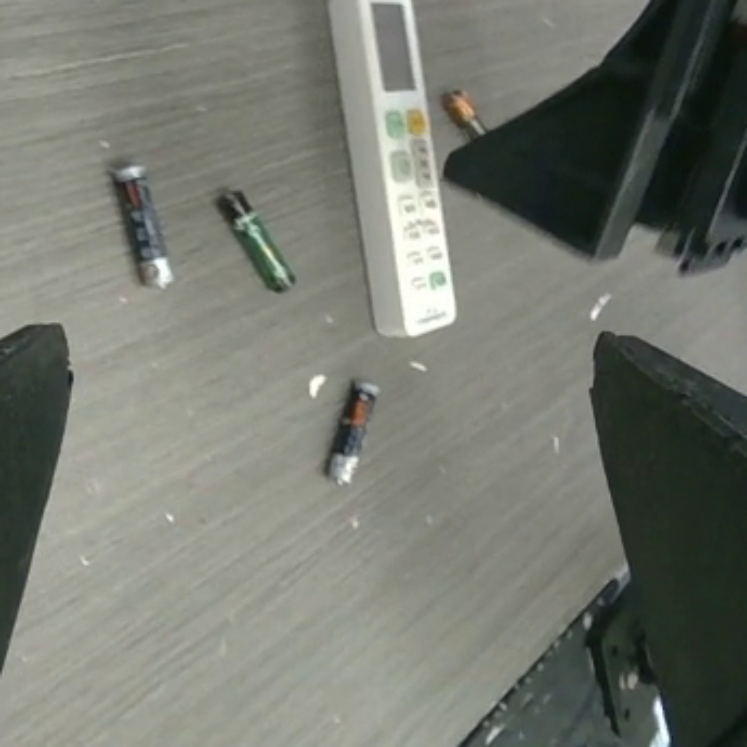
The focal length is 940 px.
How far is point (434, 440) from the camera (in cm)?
43.4
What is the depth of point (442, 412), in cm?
43.9
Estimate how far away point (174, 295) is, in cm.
33.5
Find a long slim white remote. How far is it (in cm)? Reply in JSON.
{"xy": [373, 7], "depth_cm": 39.3}
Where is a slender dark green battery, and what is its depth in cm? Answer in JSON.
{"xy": [252, 232], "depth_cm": 35.6}
